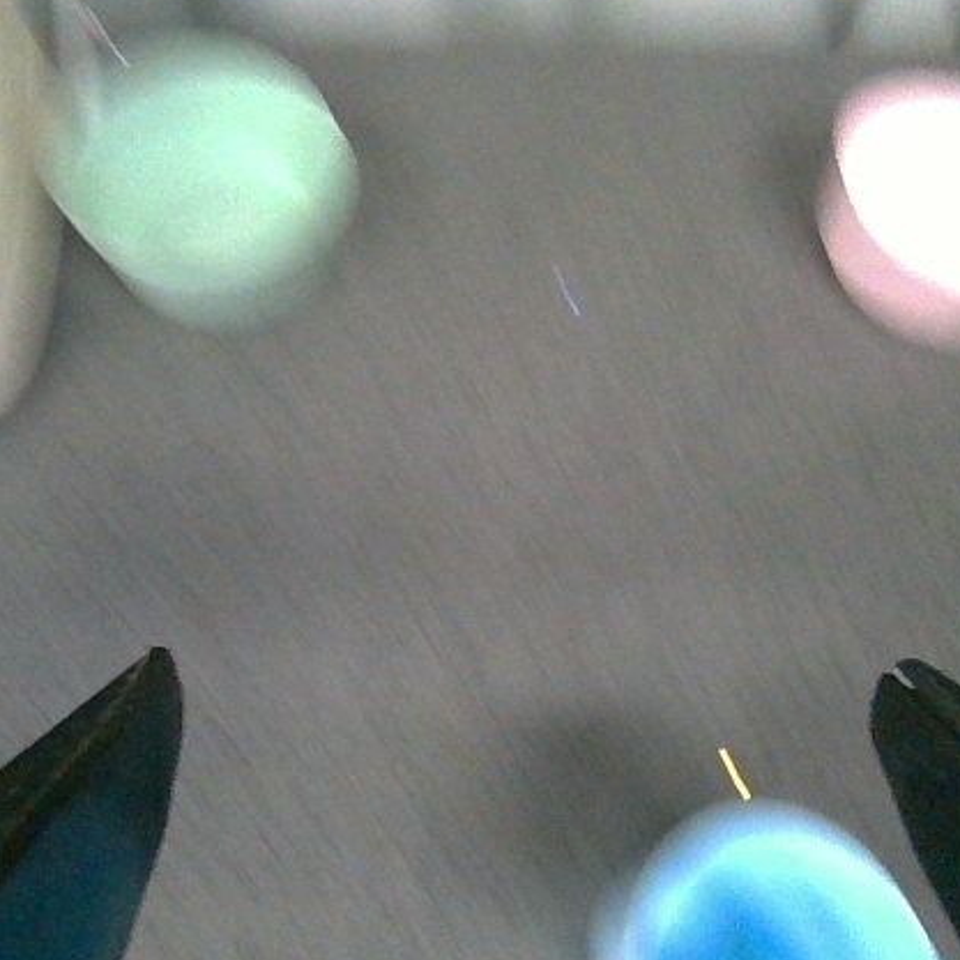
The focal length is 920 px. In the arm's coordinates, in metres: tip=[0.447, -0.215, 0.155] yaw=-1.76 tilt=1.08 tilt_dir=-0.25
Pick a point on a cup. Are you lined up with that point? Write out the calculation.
Cup: pixel (758, 924)
Spot straight below the gripper: (361, 927)
Gap right in the picture: about 0.119 m
Gap up in the picture: about 0.000 m
Picture right, in the arm's axes = (cos(yaw), sin(yaw)) = (cos(-1.76), sin(-1.76)) = (-0.188, -0.982)
Picture up, in the arm's axes = (-sin(yaw), cos(yaw)) = (0.982, -0.188)
Move = gap right * picture right + gap up * picture up = 0.119 * (-0.188, -0.982) + 0.000 * (0.982, -0.188) = (-0.022, -0.117) m
New position = tip + move = (0.447, -0.215) + (-0.022, -0.117) = (0.425, -0.332) m
Distance to move = sqrt((-0.022)^2 + (-0.117)^2) = 0.119 m
Lined up (within 0.02 m)? 0.119 >= 0.02, so no
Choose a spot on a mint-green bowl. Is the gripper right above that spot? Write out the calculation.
Mint-green bowl: pixel (201, 164)
Spot straight below the gripper: (361, 927)
Gap right in the picture: about -0.093 m
Gap up in the picture: about 0.308 m
Picture right, in the arm's axes = (cos(yaw), sin(yaw)) = (cos(-1.76), sin(-1.76)) = (-0.188, -0.982)
Picture up, in the arm's axes = (-sin(yaw), cos(yaw)) = (0.982, -0.188)
Move = gap right * picture right + gap up * picture up = -0.093 * (-0.188, -0.982) + 0.308 * (0.982, -0.188) = (0.320, 0.033) m
New position = tip + move = (0.447, -0.215) + (0.320, 0.033) = (0.767, -0.182) m
Distance to move = sqrt(0.320^2 + 0.033^2) = 0.322 m
Lined up (within 0.02 m)? 0.322 >= 0.02, so no
